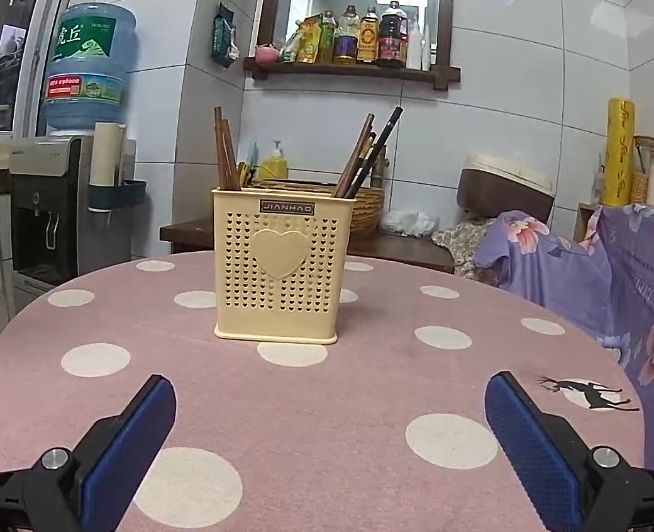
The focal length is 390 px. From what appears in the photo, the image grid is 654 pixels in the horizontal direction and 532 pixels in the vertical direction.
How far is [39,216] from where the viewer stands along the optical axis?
89.5 cm

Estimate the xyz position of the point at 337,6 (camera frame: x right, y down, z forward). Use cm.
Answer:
(3.6, -97.1, 121.6)

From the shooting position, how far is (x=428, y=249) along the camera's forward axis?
1.05 meters

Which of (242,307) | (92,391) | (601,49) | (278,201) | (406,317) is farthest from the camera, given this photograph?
(601,49)

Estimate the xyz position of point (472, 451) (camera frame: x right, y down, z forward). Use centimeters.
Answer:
(10.5, 13.4, 24.2)

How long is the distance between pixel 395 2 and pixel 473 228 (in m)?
0.81

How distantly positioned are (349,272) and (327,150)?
2.472ft

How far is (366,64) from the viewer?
3.818 feet

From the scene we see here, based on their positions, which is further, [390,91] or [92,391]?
[390,91]

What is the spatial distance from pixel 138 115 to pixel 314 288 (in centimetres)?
99.2

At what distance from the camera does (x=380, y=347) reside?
0.41 metres

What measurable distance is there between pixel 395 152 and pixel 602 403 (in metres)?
1.13

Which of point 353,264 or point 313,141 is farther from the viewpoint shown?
point 313,141

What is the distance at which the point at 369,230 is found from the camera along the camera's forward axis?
3.519ft

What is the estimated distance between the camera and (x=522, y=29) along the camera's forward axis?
107.5 cm

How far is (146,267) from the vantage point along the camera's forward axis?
2.036ft

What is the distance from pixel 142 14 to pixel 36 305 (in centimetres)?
106.0

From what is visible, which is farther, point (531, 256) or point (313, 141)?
point (313, 141)

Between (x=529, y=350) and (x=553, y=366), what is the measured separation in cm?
4.4

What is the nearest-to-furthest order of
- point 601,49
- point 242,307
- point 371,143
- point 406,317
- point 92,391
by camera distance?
1. point 92,391
2. point 242,307
3. point 371,143
4. point 406,317
5. point 601,49

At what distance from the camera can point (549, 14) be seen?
40.58 inches

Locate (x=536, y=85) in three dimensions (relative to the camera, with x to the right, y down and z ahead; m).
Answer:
(0.740, -0.640, 1.116)

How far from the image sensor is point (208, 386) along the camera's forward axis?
11.96 inches
